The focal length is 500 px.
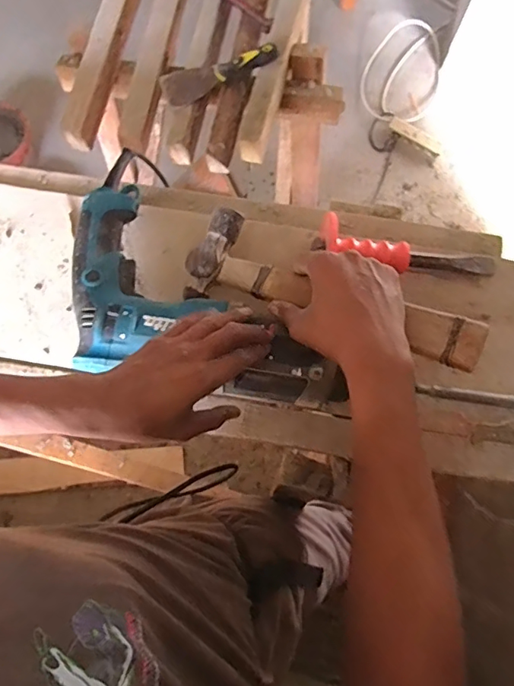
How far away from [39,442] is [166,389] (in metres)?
0.378

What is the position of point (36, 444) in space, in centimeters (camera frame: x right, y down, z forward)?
(-30.2, 13.9, 68.0)

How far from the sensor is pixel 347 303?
384mm

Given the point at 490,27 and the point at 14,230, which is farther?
the point at 490,27

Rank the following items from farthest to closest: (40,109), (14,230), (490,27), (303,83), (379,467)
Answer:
(40,109) → (490,27) → (303,83) → (14,230) → (379,467)

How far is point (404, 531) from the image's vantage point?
339mm

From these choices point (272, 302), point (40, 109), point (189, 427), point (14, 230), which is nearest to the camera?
point (189, 427)

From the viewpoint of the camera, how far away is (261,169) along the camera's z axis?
157.7 centimetres

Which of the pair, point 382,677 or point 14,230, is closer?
point 382,677

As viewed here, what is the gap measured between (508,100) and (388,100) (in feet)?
1.260

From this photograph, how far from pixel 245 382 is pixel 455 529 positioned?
105.9cm

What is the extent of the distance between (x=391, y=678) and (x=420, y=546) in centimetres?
7.9

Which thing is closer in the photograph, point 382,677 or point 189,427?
point 382,677

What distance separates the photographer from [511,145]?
5.107ft

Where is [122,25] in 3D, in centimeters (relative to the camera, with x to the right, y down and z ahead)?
(-23.2, -54.5, 85.3)

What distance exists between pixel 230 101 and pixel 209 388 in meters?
0.601

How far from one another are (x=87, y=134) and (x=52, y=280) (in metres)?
0.374

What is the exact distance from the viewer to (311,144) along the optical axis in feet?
3.370

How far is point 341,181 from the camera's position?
1.624 meters

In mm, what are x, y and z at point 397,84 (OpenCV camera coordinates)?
(486, -896, 1721)

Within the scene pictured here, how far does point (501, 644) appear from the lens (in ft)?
3.114

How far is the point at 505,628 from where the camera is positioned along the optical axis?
96.0cm

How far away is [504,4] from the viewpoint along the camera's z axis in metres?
1.383
